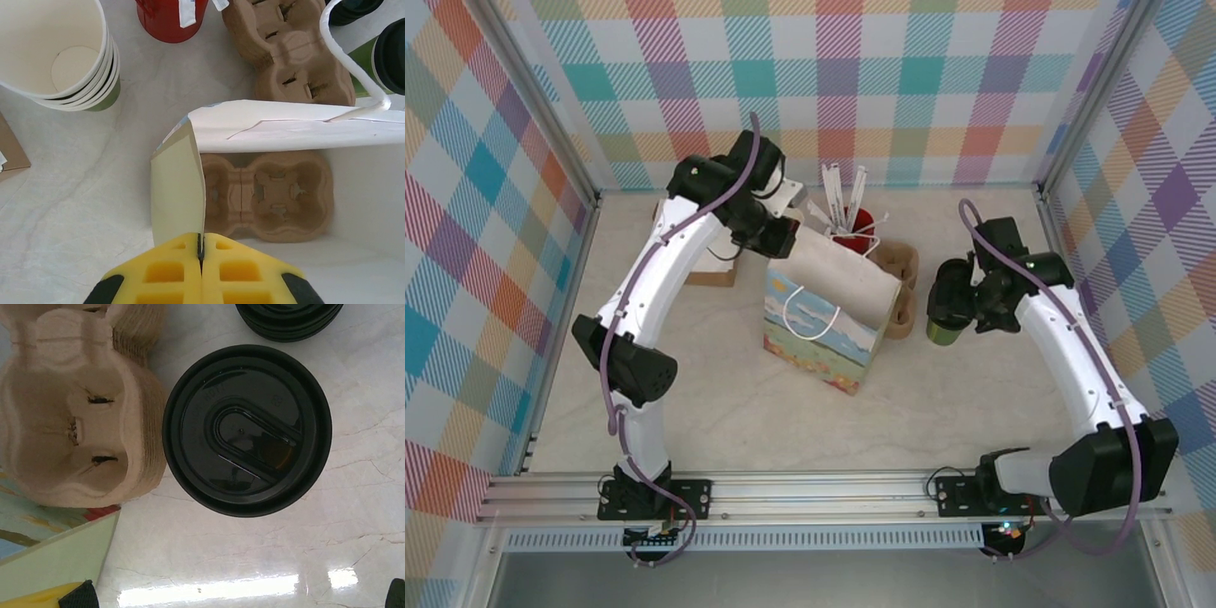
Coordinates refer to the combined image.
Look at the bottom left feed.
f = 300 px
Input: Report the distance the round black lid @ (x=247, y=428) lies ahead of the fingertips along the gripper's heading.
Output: 7.4 centimeters
